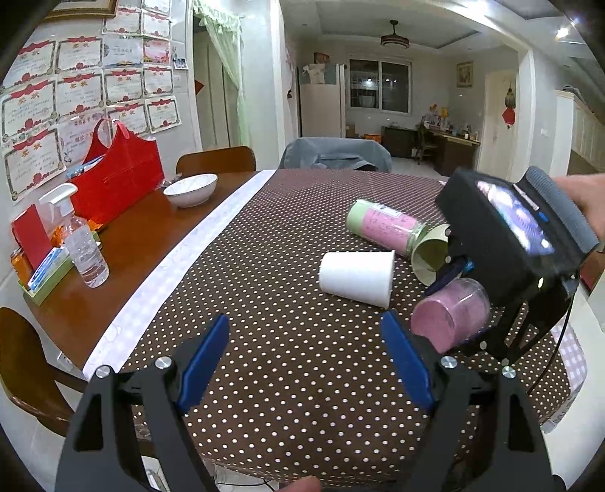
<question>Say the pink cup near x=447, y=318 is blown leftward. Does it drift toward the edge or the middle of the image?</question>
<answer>the middle</answer>
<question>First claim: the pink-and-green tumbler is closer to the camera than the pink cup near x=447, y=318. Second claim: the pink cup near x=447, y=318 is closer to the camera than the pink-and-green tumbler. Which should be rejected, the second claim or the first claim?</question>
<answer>the first claim</answer>
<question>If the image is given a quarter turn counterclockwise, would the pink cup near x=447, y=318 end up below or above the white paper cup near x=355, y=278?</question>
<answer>above</answer>
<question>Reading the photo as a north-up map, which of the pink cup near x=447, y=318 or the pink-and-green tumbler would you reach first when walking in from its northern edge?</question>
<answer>the pink-and-green tumbler</answer>
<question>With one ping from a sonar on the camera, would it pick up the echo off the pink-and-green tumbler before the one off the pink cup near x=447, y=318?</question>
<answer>no</answer>
